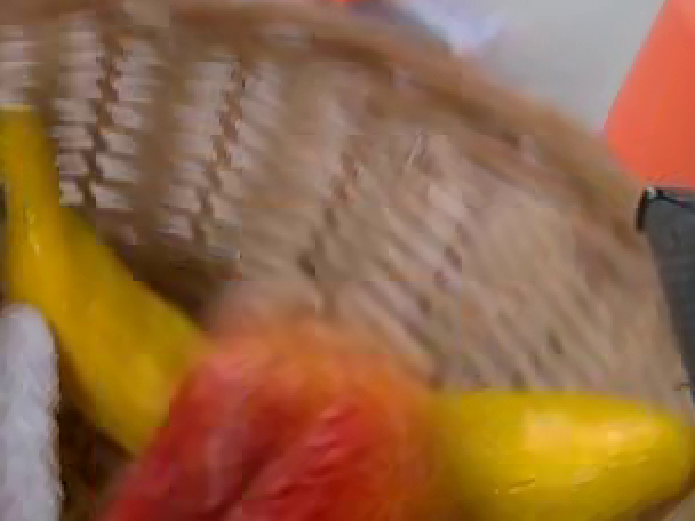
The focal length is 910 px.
depth from camera for the curved banana at (83, 298)
Measure in centimeters. Answer: Along the camera's viewing axis, the curved banana at (83, 298) is 19.1 centimeters out.
Tell me how far into the scene the woven wicker basket at (266, 172) sits, measured from the camera. Measure in centimeters. Answer: The woven wicker basket at (266, 172) lies at roughly 23.0 centimeters from the camera.
Looking at this photo, what's the depth of pixel (670, 156)? Measure in centimeters. Answer: The distance between the camera and pixel (670, 156) comes out to 28.5 centimeters.
how far apart the curved banana at (83, 298) and pixel (110, 1)
Measure in centimeters. Answer: The distance from the curved banana at (83, 298) to pixel (110, 1) is 6.7 centimeters.
What depth would a depth sensor at the camera report for pixel (442, 485)? Measure in centimeters. Answer: In camera coordinates, pixel (442, 485) has a depth of 17.4 centimeters.
